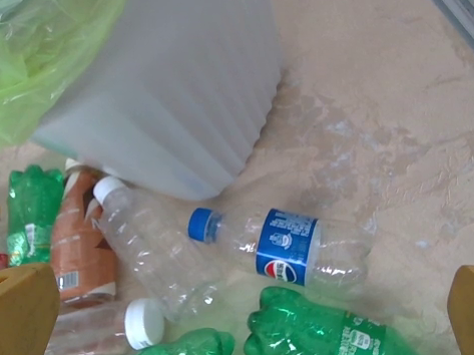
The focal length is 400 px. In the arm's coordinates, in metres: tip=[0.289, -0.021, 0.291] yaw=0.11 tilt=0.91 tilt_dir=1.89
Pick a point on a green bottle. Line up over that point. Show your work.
Green bottle: pixel (343, 338)
Where the gripper would land: (334, 304)
Offset right in the image ≈ 0.005 m
Offset up in the image ≈ -0.024 m
Image right, in the arm's axes = (cos(yaw), sin(yaw)) = (cos(0.11), sin(0.11)) = (0.994, 0.110)
Image up, in the arm's axes = (-sin(yaw), cos(yaw)) = (-0.110, 0.994)
Move = offset right * image right + offset up * image up = 0.005 * (0.994, 0.110) + (-0.024) * (-0.110, 0.994) = (0.008, -0.023) m
Target = tip + move = (0.289, -0.021) + (0.008, -0.023) = (0.297, -0.044) m
Distance to move = sqrt(0.008^2 + (-0.023)^2) = 0.024 m
Lined up already (within 0.02 m)? 0.024 >= 0.02, so no
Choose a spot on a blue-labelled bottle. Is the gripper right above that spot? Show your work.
Blue-labelled bottle: pixel (283, 244)
Where the gripper would land: (334, 304)
Offset right in the image ≈ -0.035 m
Offset up in the image ≈ 0.044 m
Image right, in the arm's axes = (cos(yaw), sin(yaw)) = (cos(0.11), sin(0.11)) = (0.994, 0.110)
Image up, in the arm's axes = (-sin(yaw), cos(yaw)) = (-0.110, 0.994)
Move = offset right * image right + offset up * image up = -0.035 * (0.994, 0.110) + 0.044 * (-0.110, 0.994) = (-0.040, 0.040) m
Target = tip + move = (0.289, -0.021) + (-0.040, 0.040) = (0.249, 0.019) m
Distance to move = sqrt((-0.040)^2 + 0.040^2) = 0.057 m
Lined up (within 0.02 m)? 0.057 >= 0.02, so no
